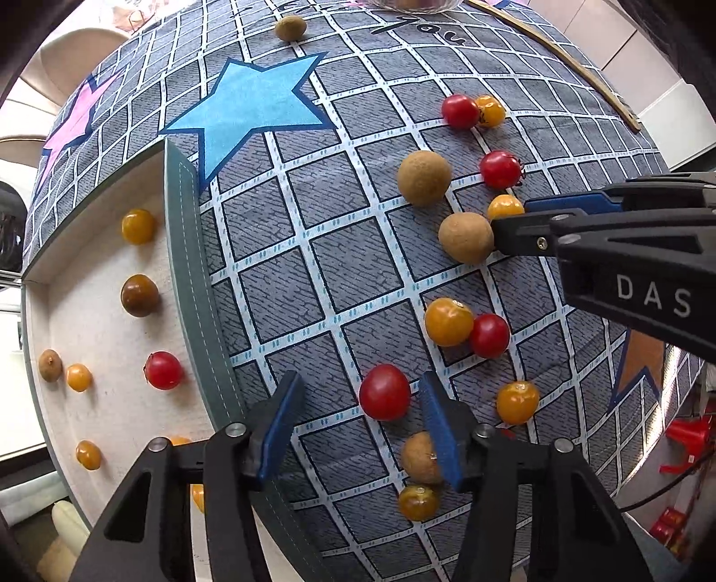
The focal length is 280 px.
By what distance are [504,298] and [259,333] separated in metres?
0.120

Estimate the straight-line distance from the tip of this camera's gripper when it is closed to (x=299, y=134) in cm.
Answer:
13.5

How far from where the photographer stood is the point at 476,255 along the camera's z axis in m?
0.113

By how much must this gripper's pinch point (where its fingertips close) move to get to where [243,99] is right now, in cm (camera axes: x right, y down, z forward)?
(-7.7, -17.1, 0.3)

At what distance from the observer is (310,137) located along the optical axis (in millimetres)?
130

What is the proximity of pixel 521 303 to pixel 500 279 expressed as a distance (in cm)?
1.7

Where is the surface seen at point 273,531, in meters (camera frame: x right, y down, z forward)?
(-0.037, 0.096, 0.084)

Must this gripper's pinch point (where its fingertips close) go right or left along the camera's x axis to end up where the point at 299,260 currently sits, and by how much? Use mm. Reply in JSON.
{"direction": "left", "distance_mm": 28}

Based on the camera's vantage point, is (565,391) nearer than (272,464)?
No

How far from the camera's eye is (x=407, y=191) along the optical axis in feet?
0.385

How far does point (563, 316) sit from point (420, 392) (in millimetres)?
92

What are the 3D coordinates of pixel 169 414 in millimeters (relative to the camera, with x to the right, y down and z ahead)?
(-105, 60, 116)

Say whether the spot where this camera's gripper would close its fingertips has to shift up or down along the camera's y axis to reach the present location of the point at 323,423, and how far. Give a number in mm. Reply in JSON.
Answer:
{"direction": "down", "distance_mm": 21}

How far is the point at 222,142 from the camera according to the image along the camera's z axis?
0.131 metres

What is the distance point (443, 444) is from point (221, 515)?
69 millimetres

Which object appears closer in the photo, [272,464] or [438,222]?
[272,464]

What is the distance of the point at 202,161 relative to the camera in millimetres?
130

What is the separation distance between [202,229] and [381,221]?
9.4 centimetres

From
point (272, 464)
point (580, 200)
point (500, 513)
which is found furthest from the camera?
point (580, 200)

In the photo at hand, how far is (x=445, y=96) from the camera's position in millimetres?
133

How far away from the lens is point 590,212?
0.289 ft

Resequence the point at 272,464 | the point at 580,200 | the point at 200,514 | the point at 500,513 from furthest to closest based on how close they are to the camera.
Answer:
1. the point at 200,514
2. the point at 580,200
3. the point at 272,464
4. the point at 500,513

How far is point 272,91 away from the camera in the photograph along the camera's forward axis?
133mm

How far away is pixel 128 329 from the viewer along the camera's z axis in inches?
4.71

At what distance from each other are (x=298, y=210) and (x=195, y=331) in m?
0.074

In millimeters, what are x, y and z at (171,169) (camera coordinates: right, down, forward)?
(-90, -65, 97)

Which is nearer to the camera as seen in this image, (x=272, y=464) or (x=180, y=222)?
(x=272, y=464)
